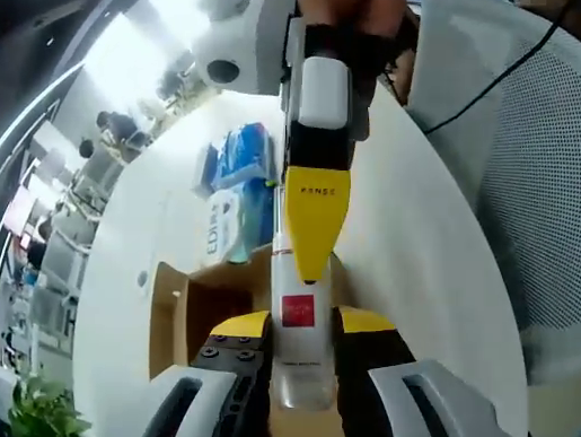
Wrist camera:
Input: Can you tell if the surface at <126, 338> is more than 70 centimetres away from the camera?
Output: nope
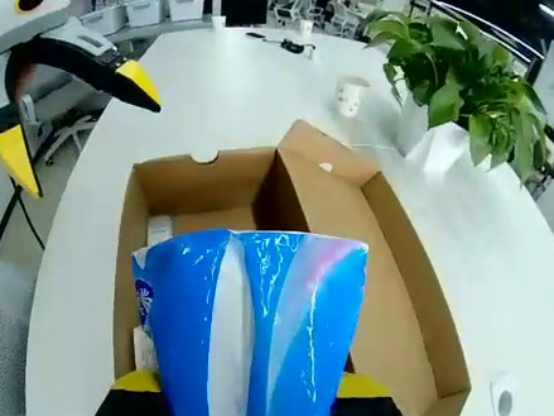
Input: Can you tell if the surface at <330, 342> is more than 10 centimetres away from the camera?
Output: nope
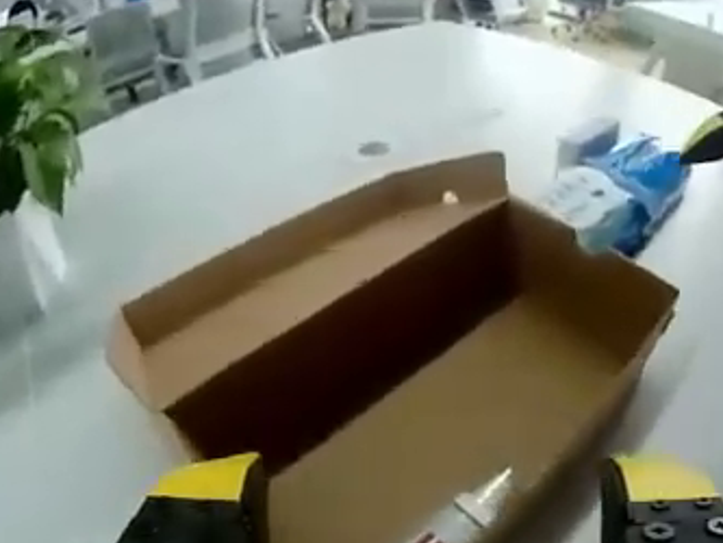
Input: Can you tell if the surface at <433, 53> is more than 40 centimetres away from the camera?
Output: yep
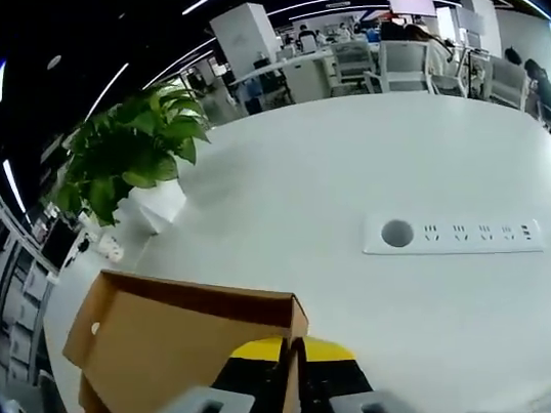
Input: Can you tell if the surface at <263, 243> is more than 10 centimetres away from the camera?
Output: yep
